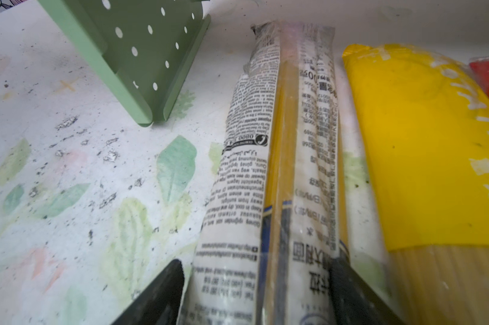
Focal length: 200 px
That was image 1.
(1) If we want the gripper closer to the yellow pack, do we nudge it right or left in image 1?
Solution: right
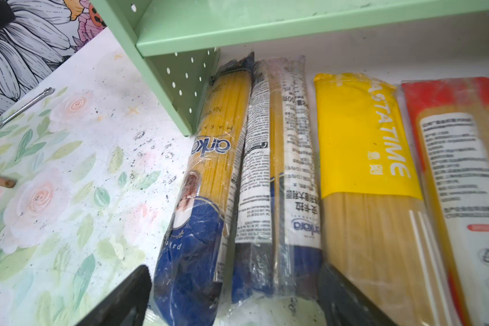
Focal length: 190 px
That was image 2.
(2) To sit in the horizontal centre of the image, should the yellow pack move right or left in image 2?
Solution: left
